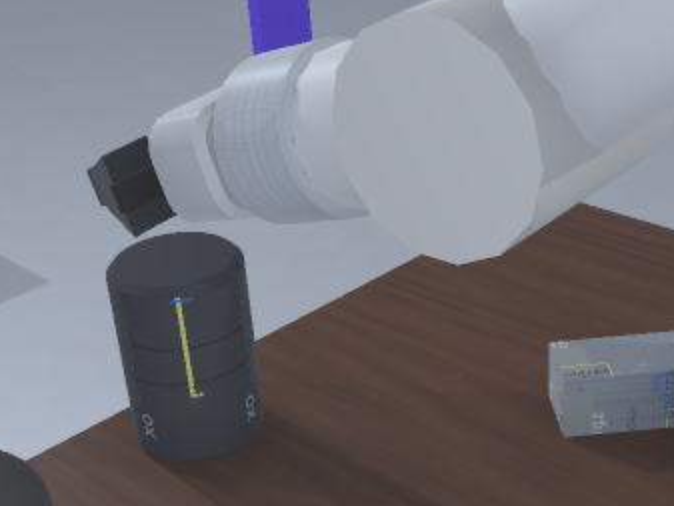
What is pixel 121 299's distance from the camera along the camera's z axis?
632mm

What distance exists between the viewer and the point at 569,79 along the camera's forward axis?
328 mm

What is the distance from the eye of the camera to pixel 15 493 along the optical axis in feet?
1.85

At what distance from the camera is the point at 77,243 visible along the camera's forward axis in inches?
100.47

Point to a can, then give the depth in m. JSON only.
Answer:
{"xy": [187, 345], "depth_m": 0.633}

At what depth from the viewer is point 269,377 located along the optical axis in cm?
74.5

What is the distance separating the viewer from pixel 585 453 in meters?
0.65

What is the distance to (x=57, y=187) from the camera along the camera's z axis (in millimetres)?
2845
